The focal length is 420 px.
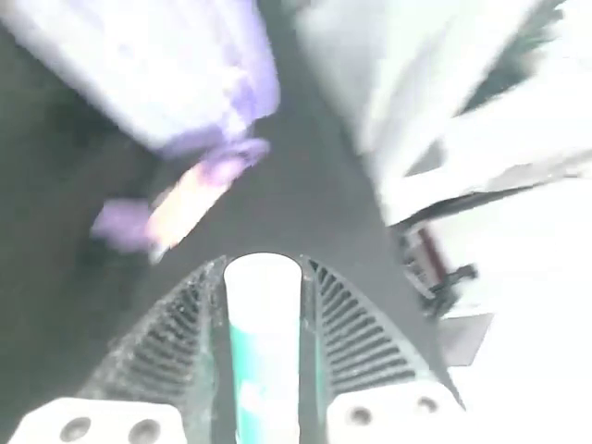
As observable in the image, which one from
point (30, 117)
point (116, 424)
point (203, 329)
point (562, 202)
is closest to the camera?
point (116, 424)

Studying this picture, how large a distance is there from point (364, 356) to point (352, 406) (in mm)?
16

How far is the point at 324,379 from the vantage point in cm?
8.9

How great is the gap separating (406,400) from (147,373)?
52 mm

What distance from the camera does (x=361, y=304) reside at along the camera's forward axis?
0.364ft

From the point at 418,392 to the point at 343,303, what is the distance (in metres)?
0.034

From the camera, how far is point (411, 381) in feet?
0.281

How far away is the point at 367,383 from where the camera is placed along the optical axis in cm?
8.7

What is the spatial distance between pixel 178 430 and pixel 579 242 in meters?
1.464

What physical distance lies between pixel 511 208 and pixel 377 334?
58.54 inches

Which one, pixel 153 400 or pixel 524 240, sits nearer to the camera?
pixel 153 400

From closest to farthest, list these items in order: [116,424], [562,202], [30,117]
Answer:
1. [116,424]
2. [30,117]
3. [562,202]

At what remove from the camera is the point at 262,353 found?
0.122 metres

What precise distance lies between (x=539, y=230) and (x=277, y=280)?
144.2cm

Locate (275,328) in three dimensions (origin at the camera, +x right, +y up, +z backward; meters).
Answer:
(-0.004, -0.032, -0.121)

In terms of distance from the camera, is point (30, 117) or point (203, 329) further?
point (30, 117)

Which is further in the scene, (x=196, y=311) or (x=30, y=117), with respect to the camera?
(x=30, y=117)

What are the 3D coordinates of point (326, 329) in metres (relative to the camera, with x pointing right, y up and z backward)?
(0.009, -0.028, -0.103)

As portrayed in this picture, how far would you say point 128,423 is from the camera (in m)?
0.073

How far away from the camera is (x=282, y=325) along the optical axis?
0.397ft

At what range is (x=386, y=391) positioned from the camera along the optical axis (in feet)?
0.269

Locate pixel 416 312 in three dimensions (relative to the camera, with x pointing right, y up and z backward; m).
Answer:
(0.104, -0.078, -0.347)

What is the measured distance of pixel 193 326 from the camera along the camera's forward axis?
102mm
